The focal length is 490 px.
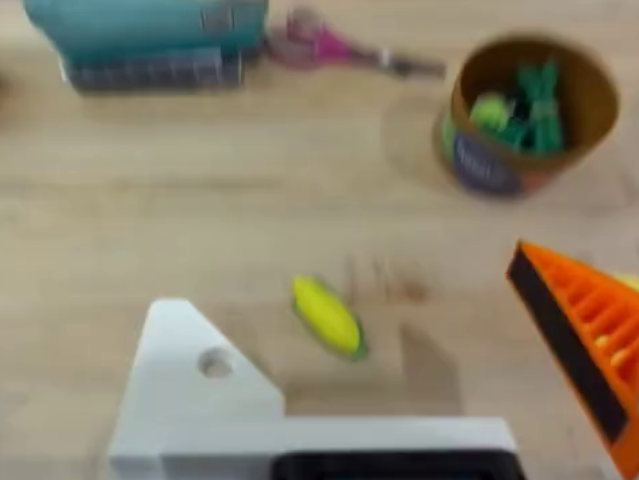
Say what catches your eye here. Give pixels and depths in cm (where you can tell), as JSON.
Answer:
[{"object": "bare white holder", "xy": [196, 391]}, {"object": "vegetable", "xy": [325, 316], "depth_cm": 44.2}]

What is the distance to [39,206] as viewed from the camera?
48.9 centimetres

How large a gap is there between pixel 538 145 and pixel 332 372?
28.2 cm

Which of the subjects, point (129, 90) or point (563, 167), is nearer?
point (563, 167)

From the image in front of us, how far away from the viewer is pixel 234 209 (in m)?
0.499

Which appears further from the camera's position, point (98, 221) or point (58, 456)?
point (98, 221)

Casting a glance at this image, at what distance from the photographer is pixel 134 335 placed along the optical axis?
44.5cm

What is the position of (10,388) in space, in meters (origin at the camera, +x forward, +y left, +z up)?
(0.421, 0.278, -0.133)

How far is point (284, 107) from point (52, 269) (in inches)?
11.71

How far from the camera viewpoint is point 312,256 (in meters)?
0.484

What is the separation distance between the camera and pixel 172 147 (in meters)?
0.524

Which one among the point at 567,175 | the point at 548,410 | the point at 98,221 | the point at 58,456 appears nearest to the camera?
the point at 58,456

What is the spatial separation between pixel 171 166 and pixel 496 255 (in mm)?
343

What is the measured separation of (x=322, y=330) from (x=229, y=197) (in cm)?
16.9

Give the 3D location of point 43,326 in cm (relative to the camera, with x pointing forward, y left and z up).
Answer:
(44.4, 25.8, -8.1)

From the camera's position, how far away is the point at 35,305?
450mm

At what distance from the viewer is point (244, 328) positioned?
0.453 m

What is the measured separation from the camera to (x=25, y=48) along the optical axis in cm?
57.2
